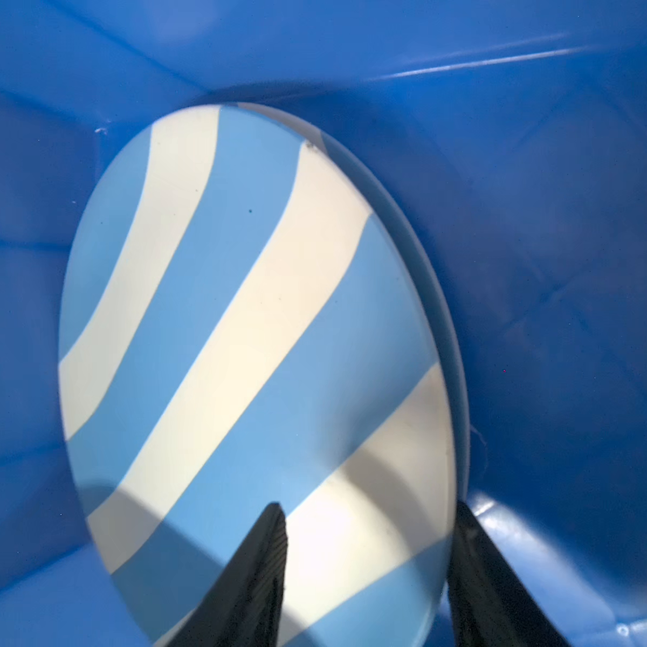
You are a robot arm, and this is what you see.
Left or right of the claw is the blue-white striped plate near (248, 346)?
left

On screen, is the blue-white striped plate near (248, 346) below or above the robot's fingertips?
above

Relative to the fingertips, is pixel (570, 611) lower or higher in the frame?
lower

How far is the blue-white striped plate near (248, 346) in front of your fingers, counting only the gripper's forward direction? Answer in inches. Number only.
2.0

